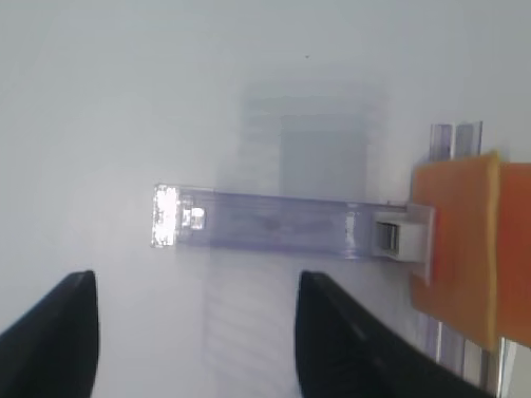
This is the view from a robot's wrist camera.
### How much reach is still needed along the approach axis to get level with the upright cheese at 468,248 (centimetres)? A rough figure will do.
Approx. 10 centimetres

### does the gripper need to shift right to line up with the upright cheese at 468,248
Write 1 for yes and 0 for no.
1

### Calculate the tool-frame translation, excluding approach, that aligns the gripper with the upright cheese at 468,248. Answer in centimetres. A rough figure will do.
12 centimetres right, 5 centimetres down

